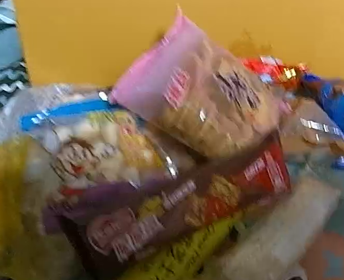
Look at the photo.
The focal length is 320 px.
<question>what is distance of the pink cracker bag seen at column 201, row 91 to the camera
Reply in plain English.</question>
<answer>Estimated at 16.9 centimetres.</answer>
<question>How far do you reckon the pink cracker bag seen at column 201, row 91 is from the surface at column 122, row 240? Reply in plain English.</question>
<answer>I get 8.7 centimetres.</answer>
<question>The surface at column 255, row 3 and the surface at column 158, row 125: distance? Reply in plain English.</question>
<answer>~13.9 centimetres</answer>
<question>Pick the farther one: the surface at column 79, row 264 or the surface at column 255, row 3. Reply in plain English.</question>
<answer>The surface at column 255, row 3, I'd say.</answer>
<question>Distance of the surface at column 122, row 240 from the lens? Reply in plain English.</question>
<answer>Looks like 12.5 centimetres.</answer>
<question>So how far away from us is the surface at column 309, row 256 in this picture? Reply in plain English.</question>
<answer>Roughly 16.0 centimetres from the viewpoint.</answer>
<question>From the camera, how far is the surface at column 158, row 125? Reply in plain English.</question>
<answer>17.0 centimetres or so.</answer>
<question>How much distance separates the camera from the surface at column 271, row 169? Reply in plain English.</question>
<answer>15.8 centimetres, roughly.</answer>
